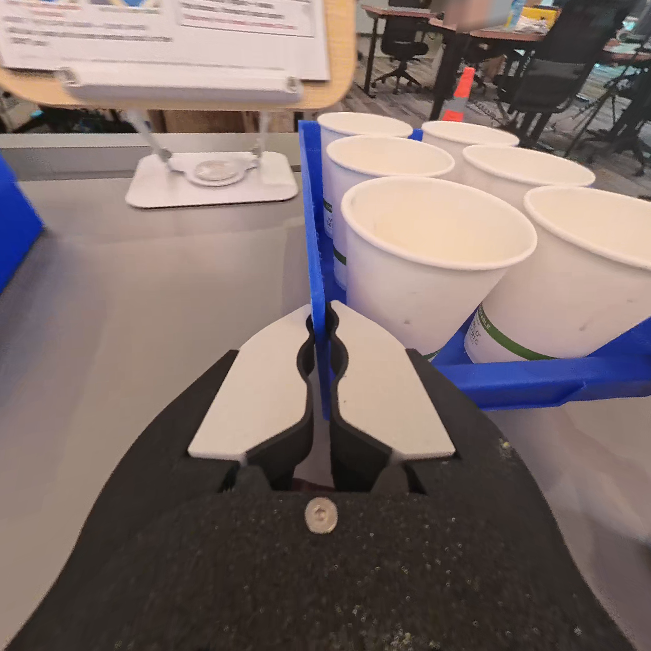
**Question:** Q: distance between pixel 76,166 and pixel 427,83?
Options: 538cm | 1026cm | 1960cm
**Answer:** 538cm

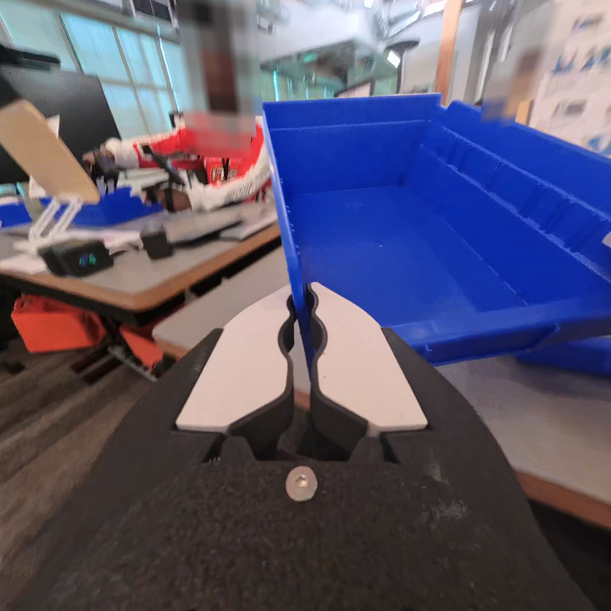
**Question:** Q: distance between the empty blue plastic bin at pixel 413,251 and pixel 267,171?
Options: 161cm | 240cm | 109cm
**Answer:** 109cm

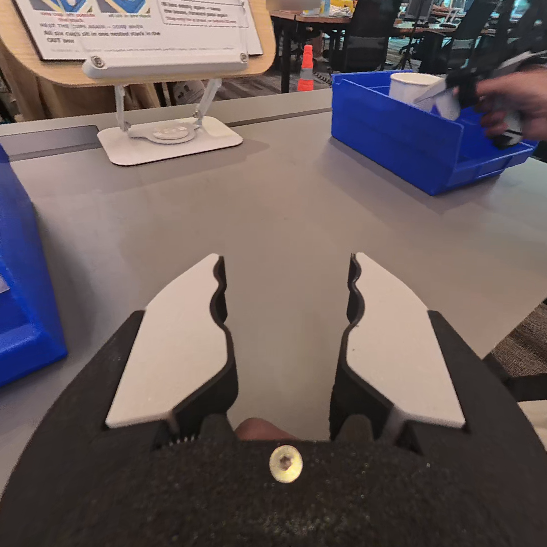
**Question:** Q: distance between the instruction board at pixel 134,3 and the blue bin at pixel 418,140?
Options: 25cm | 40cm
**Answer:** 40cm

